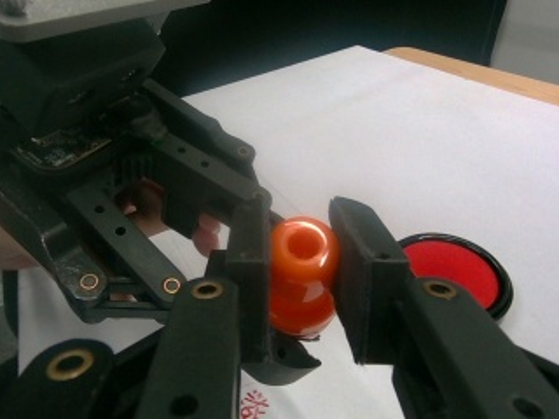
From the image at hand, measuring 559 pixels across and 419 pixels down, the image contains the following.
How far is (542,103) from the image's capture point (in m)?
0.393

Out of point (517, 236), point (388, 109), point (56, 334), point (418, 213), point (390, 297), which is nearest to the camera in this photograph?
point (390, 297)

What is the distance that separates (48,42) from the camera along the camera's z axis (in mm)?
89

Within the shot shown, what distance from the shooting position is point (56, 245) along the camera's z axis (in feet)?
0.333

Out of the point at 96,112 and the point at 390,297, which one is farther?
the point at 96,112

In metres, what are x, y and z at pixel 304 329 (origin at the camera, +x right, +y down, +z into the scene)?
(0.006, 0.030, 0.095)

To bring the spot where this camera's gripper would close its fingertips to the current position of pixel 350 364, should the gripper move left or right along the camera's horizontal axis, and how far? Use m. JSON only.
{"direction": "right", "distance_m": 0.030}

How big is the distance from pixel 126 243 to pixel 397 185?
0.241 m

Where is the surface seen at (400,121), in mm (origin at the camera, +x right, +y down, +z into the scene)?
(123, -90, 389)

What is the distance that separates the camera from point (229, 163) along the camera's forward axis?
148 millimetres

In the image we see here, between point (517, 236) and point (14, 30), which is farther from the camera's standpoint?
point (517, 236)

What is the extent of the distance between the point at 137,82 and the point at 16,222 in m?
0.056

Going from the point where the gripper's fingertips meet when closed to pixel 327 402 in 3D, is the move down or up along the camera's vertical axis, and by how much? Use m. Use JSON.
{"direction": "down", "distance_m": 0.082}

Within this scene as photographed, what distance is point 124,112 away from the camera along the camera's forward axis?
12.8cm

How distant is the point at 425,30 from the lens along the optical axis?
3.799 feet

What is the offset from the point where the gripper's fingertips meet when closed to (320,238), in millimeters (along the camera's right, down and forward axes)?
(4, -2, -28)

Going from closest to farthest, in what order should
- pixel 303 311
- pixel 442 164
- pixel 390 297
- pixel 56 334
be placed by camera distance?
pixel 390 297 < pixel 303 311 < pixel 56 334 < pixel 442 164

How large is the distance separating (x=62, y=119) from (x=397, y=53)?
0.594m

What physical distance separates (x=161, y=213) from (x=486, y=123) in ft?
1.098

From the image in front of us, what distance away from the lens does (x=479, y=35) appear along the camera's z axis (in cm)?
133.1

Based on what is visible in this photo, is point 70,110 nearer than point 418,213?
Yes

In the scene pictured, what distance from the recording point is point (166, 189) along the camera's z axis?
0.484 feet

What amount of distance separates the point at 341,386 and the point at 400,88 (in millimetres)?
372

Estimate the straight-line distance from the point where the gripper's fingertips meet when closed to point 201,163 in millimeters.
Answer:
50

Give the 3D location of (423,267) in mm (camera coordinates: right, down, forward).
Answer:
(82, 34, 220)

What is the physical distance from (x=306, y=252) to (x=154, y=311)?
0.054 meters

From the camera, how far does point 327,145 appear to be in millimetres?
364
